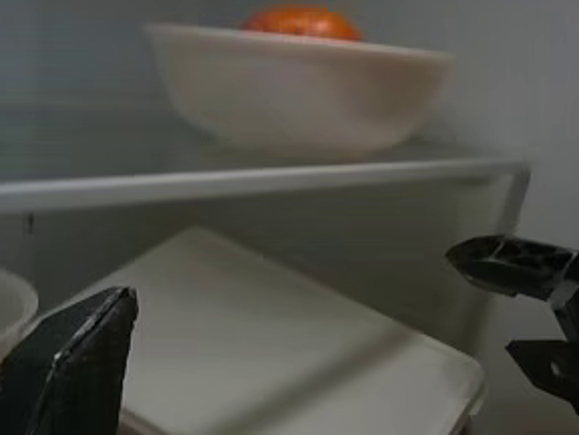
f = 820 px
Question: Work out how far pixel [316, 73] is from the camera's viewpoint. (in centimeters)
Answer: 36.8 centimeters

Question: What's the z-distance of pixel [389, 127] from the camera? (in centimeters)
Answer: 40.0 centimeters

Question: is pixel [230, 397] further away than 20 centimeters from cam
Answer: Yes

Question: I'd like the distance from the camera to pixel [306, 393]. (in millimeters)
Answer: 399 millimeters

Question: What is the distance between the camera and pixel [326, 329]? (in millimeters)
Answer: 443 millimeters

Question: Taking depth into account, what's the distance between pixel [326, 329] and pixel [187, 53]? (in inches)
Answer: 6.5 inches

